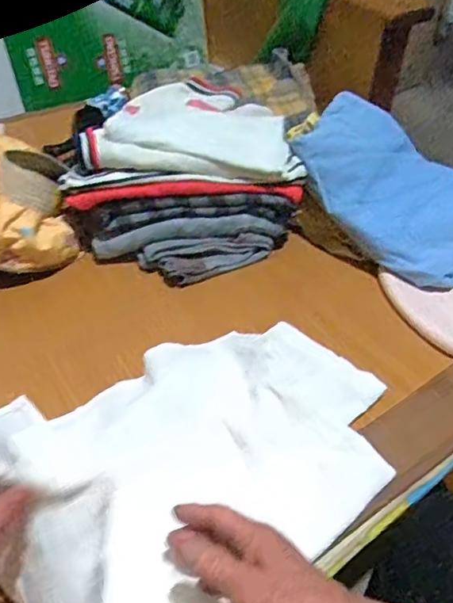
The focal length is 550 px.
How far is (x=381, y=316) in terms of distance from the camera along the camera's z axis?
66.7 centimetres

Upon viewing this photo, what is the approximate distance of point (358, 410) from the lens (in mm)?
550

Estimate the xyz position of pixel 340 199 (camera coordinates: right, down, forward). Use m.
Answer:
(0.148, -0.133, 0.705)

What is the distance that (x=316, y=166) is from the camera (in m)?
0.701

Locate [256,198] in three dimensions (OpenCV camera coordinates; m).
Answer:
(0.039, -0.132, 0.701)

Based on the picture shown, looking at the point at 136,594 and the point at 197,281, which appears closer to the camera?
the point at 136,594

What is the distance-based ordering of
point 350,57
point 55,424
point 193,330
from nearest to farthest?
point 55,424, point 193,330, point 350,57

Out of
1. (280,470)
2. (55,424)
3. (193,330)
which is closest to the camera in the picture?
(280,470)

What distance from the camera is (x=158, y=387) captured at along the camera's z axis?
1.877 feet

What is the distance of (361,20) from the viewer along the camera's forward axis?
2.696 feet

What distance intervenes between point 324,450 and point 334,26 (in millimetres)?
677

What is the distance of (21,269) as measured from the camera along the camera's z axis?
2.291ft

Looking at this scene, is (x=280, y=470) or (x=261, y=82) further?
(x=261, y=82)

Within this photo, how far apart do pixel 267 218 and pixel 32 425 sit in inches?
14.83

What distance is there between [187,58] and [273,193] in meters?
0.612

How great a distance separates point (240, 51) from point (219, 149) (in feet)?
1.862

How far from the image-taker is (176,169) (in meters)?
0.676

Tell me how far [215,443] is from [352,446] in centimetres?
13.4

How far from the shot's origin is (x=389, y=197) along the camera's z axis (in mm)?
722

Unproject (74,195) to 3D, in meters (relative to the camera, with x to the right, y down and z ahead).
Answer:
(-0.187, -0.131, 0.686)

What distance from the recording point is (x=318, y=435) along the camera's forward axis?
530 millimetres

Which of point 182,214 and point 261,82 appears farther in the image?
point 261,82

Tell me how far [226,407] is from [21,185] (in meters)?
0.375
